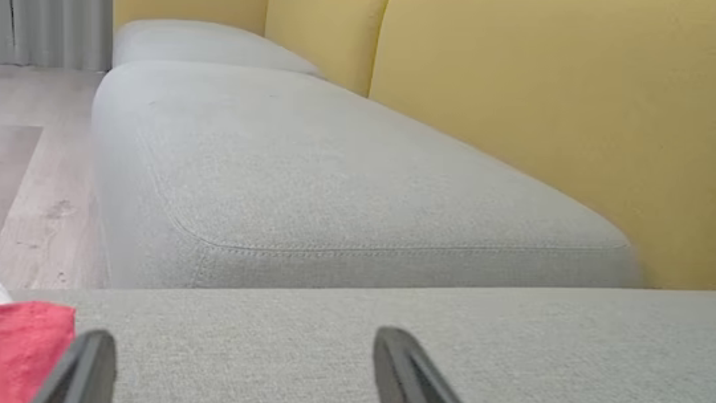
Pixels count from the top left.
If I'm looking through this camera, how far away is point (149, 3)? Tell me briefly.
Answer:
It's about 266.4 cm away.
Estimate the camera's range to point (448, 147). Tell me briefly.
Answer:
It's 99.3 cm away.
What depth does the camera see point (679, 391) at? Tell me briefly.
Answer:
About 35.9 cm from the camera.
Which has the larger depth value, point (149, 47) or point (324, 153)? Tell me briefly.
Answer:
Point (149, 47), by depth.
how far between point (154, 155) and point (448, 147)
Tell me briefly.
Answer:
42.5 cm
